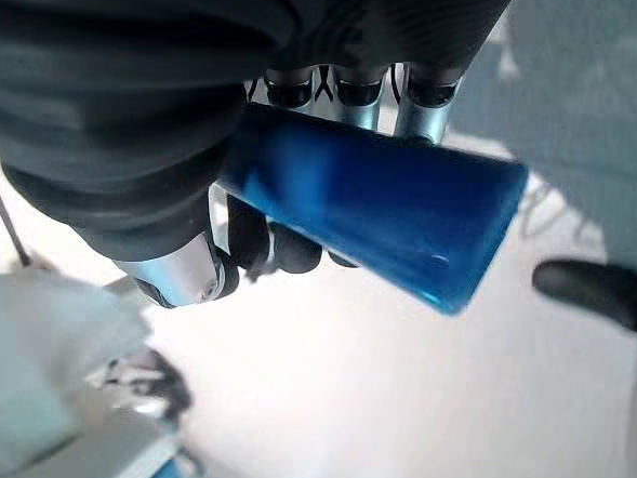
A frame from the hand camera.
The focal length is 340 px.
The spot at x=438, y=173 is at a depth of 70 millimetres.
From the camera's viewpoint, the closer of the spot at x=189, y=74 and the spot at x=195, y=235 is the spot at x=189, y=74.
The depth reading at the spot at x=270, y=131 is 92 millimetres.
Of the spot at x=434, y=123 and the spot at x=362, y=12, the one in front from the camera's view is the spot at x=362, y=12.
